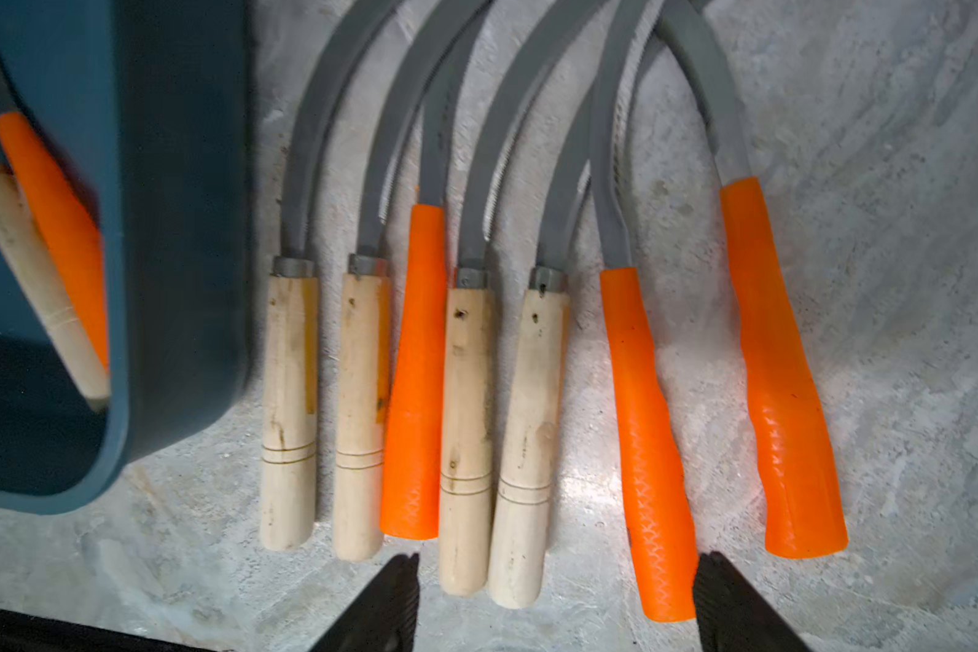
**Would it be wrong to deny that the bright orange sickle handle seen at x=416, y=392 is to the left of the orange tapered sickle handle seen at x=68, y=228, from the camera's perspective?**
No

**On a round trip from its current spot to the orange tapered sickle handle seen at x=68, y=228 and back, does the gripper's outbound leg head left in the camera view?**
Yes

**Suppose a grasp at the current spot misses the bright orange sickle handle seen at x=416, y=392. Seen from the camera, which side of the empty grasp is the bright orange sickle handle seen at x=416, y=392 on, left or right?**
Left

